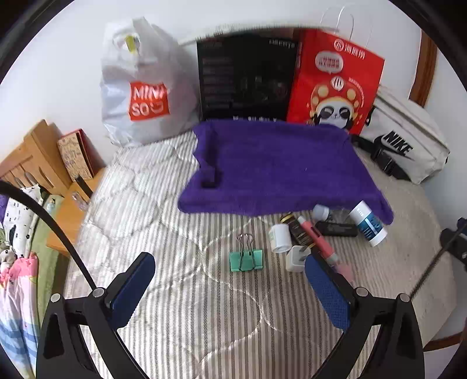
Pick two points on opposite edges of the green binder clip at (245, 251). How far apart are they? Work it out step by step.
Actual span ≈ 4.2 cm
Opposite edges: (229, 252), (262, 251)
Apparent span = √((262 − 229)² + (252 − 251)²) = 33 px
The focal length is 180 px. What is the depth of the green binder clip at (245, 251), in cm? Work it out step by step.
Depth = focal length × actual span ÷ apparent span = 180 × 4.2 ÷ 33 = 22.9 cm
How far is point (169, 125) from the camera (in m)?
0.349
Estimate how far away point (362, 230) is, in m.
0.233
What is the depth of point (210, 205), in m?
0.261
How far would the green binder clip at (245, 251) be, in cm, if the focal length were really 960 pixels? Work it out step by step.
Depth = focal length × actual span ÷ apparent span = 960 × 4.2 ÷ 33 = 122.2 cm
